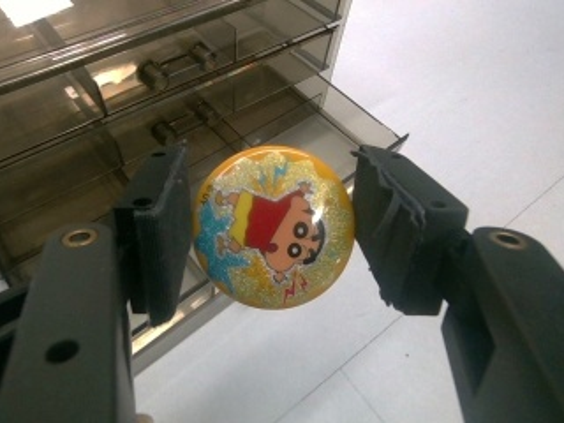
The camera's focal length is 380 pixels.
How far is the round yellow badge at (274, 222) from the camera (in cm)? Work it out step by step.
Physical size ≈ 4.4 cm
Endpoints: (274, 147), (274, 307)
Size in pixels = 307 − 147 = 160 px
Distance from the camera = focal length × physical size ÷ size in pixels = 380 × 4.4 ÷ 160 = 10.5 cm
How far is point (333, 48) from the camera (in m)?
0.239
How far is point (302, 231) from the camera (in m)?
0.104
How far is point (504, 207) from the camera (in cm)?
24.1
